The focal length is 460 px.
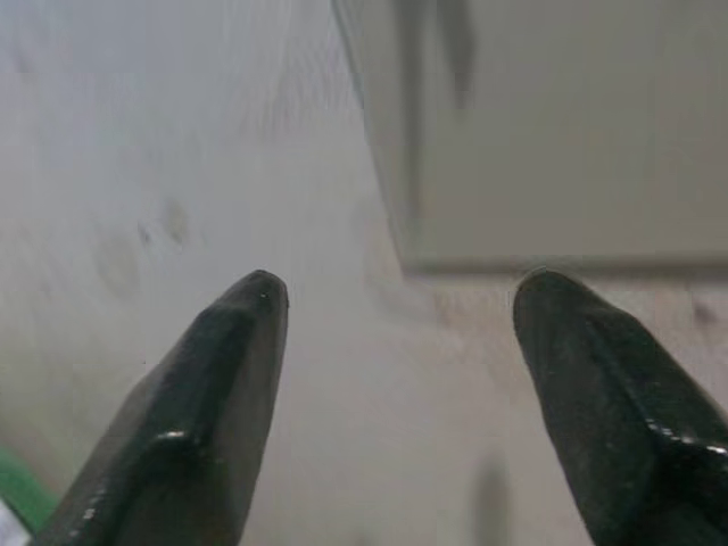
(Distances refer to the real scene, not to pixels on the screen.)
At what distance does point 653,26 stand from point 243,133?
0.147m

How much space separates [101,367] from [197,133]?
33.8 centimetres

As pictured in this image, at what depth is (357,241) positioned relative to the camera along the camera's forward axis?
0.604 feet

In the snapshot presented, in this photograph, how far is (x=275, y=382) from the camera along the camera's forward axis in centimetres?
8.9

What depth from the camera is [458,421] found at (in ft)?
0.645

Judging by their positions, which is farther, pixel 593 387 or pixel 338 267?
pixel 338 267

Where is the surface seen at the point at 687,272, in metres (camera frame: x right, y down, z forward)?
(0.086, 0.001, 0.121)

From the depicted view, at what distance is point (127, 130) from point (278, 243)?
108 mm

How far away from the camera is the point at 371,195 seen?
16.9cm

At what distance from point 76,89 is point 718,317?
30.6 centimetres

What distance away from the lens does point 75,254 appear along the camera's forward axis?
35.8 centimetres

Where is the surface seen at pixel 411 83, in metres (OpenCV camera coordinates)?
(0.014, -0.056, 0.139)

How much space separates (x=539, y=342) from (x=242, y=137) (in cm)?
15.2

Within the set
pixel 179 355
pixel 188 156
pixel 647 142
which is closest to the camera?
pixel 179 355

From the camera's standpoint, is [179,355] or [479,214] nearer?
[179,355]

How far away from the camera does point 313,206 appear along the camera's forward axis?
0.189 metres

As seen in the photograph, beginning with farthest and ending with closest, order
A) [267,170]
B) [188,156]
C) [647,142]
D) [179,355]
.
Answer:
[188,156] → [267,170] → [647,142] → [179,355]

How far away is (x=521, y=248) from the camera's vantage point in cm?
14.3

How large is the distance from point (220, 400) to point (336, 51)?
0.127 metres

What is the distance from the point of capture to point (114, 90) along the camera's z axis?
23.3 cm

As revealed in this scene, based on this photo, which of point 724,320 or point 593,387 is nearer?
point 593,387

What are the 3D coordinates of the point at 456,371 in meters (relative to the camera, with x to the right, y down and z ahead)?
(0.037, 0.042, 0.185)

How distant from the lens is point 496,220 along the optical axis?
14.3 cm
